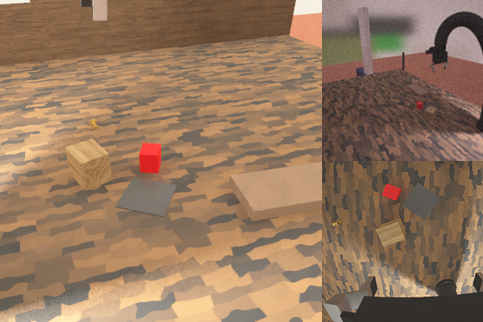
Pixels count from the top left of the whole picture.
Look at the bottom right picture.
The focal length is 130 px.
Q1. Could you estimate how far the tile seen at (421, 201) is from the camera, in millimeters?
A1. 372

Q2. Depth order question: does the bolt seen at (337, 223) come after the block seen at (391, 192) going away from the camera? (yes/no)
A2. yes

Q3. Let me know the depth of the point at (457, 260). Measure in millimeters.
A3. 438

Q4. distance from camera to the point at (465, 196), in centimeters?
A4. 35.5

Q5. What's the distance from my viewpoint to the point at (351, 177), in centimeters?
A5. 35.6

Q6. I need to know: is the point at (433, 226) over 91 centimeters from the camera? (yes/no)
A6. no

